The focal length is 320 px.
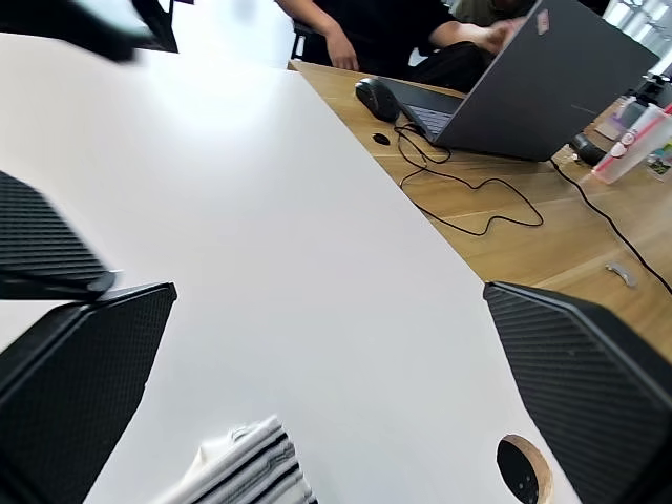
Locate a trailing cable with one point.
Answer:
(473, 188)

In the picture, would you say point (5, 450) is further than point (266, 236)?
No

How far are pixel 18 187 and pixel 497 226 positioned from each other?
1.638 ft

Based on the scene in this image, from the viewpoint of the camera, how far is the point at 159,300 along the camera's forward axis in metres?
0.09

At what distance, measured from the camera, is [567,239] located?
1.674ft

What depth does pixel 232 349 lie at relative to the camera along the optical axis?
0.22 metres

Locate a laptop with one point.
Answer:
[546,78]

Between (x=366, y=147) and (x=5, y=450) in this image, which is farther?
(x=366, y=147)

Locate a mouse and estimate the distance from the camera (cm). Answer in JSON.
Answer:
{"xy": [376, 99], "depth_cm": 53.0}

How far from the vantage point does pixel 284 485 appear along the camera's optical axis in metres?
0.17

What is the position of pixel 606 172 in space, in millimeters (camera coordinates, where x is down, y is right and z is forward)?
(-223, 619, 724)

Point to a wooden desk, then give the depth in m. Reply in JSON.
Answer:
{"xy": [546, 263], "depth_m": 0.445}

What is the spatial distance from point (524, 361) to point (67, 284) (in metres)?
0.11

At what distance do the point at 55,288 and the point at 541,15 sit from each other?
54.8 centimetres

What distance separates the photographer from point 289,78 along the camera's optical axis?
0.56m

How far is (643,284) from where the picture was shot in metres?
0.50

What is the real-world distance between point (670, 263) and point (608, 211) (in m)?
0.14

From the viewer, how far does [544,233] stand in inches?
19.59

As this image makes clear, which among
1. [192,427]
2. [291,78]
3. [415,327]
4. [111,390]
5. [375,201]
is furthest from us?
[291,78]

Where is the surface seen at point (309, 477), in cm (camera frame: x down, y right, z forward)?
(11.9, -1.5, 18.4)

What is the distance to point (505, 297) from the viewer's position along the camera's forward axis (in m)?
0.09
